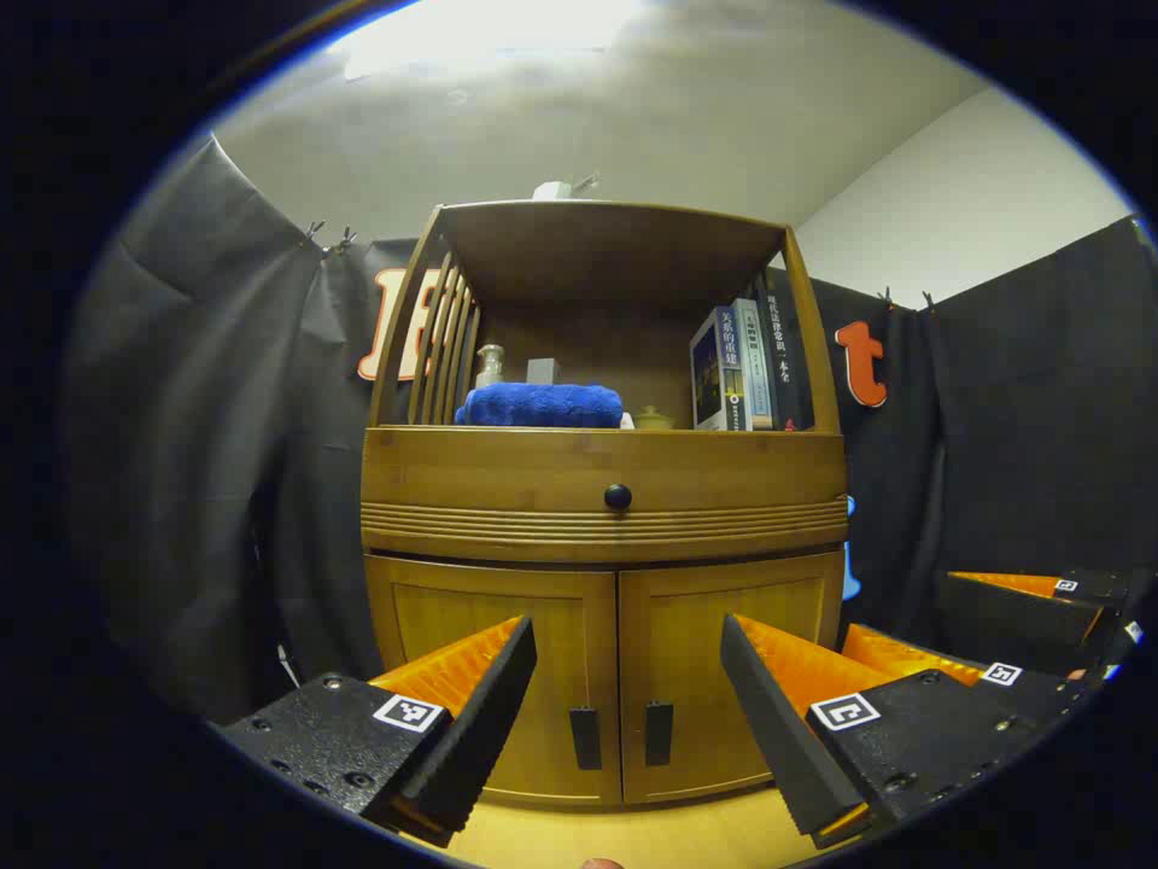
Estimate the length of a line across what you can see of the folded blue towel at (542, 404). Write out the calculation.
True size ≈ 18.0 cm
Opposite edges: (464, 403), (623, 407)
Size in pixels = √((623 - 464)² + (407 - 403)²) = 159 px
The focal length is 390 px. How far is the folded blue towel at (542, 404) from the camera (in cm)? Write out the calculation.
Distance from the camera = focal length × true size / size in pixels = 390 × 18.0 / 159 = 44.2 cm
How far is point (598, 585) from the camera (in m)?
0.354
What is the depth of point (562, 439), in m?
0.368
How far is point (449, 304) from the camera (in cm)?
60.7
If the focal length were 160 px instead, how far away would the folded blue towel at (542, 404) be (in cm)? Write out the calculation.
Distance from the camera = focal length × true size / size in pixels = 160 × 18.0 / 159 = 18.1 cm
